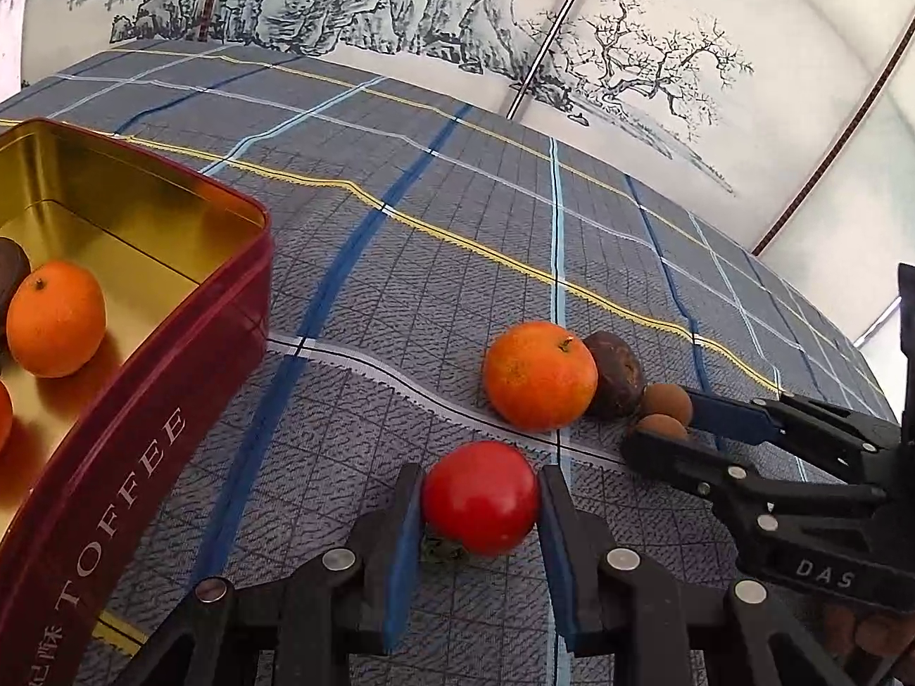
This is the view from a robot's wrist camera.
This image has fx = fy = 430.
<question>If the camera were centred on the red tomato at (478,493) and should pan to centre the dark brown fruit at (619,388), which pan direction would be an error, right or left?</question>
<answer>left</answer>
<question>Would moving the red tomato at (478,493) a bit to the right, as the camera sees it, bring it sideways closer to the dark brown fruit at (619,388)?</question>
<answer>yes</answer>
